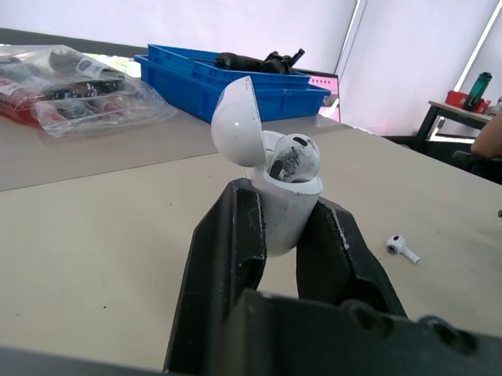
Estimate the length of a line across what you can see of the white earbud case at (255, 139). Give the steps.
True span ≈ 4.5 cm
Opposite edges: (229, 84), (301, 232)
Span in the image = √((301 - 229)² + (232 - 84)²) = 165 px
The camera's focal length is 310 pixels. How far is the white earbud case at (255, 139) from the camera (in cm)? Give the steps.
Distance = focal length × true span / span in the image = 310 × 4.5 / 165 = 8.5 cm
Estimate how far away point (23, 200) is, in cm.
23.4
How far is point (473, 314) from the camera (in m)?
0.226
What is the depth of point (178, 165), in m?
0.343
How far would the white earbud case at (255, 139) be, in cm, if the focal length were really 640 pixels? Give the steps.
Distance = focal length × true span / span in the image = 640 × 4.5 / 165 = 17.5 cm
